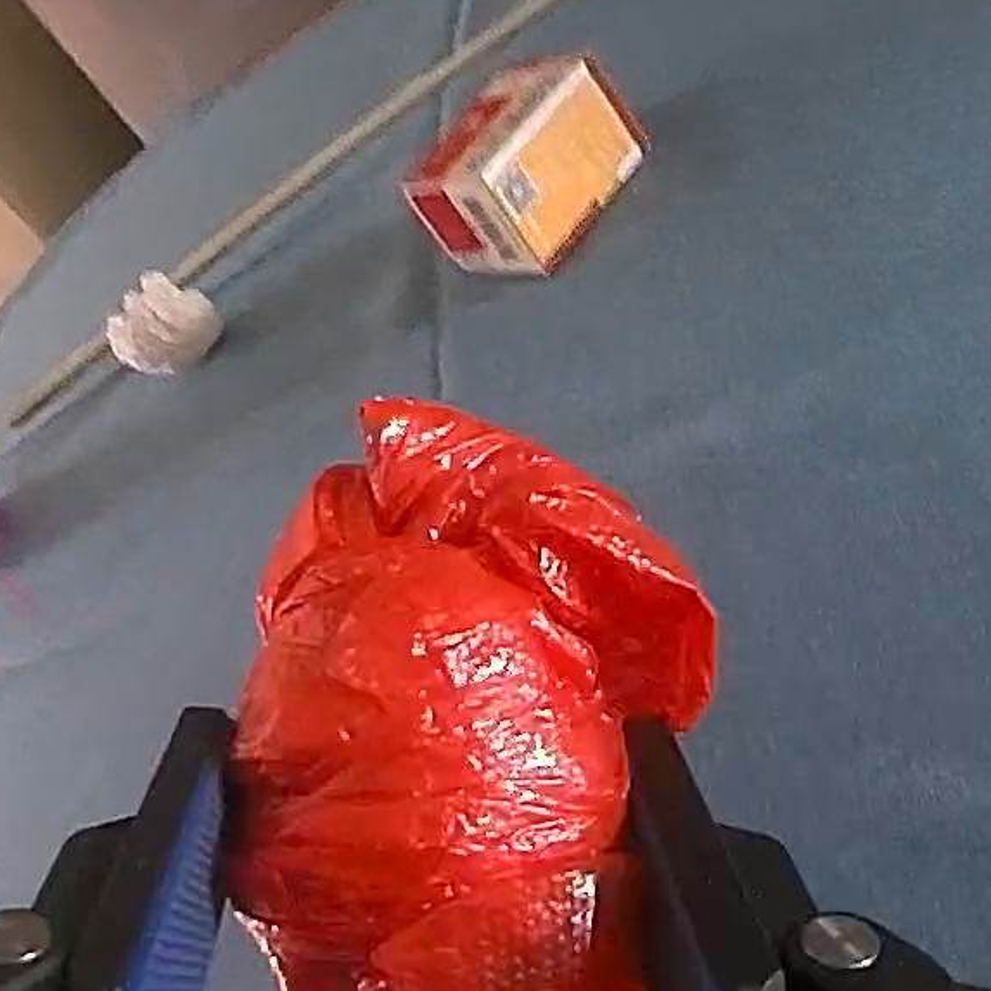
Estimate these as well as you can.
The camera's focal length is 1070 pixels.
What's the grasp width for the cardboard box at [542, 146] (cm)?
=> 6.5 cm
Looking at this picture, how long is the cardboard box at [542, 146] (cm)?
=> 9.1 cm
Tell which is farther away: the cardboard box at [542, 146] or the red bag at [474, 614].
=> The cardboard box
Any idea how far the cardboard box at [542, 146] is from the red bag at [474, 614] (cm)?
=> 29.1 cm
